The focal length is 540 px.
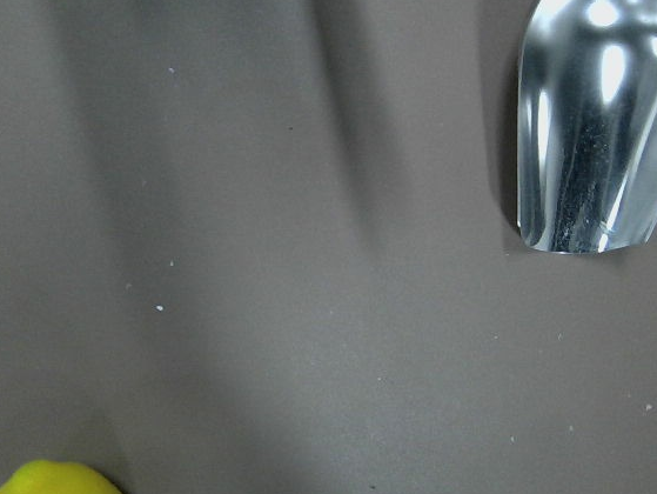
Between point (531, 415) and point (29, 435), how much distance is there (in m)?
0.265

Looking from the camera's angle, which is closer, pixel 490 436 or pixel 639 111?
pixel 639 111

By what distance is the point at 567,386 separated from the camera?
30.0 centimetres

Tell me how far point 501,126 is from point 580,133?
38 mm

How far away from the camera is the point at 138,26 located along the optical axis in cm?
26.2

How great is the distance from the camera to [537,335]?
0.295 metres

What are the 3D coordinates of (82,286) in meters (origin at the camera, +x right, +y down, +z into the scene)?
(-0.123, 0.020, 0.274)

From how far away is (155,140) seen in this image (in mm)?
269

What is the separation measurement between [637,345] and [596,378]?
0.096 feet

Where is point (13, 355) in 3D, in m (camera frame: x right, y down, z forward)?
(-0.158, 0.055, 0.275)

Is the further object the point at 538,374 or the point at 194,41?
the point at 538,374

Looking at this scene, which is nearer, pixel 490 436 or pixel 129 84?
pixel 129 84

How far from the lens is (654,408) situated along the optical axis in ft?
1.002

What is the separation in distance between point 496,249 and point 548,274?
0.032m

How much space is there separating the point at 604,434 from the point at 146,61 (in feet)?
1.033

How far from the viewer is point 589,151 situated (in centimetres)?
26.4

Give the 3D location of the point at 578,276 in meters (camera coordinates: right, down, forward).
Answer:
(0.135, 0.016, 0.293)

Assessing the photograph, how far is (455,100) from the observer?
0.913ft

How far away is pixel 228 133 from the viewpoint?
0.271 meters

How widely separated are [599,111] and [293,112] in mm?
149

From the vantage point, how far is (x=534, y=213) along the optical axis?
275 mm
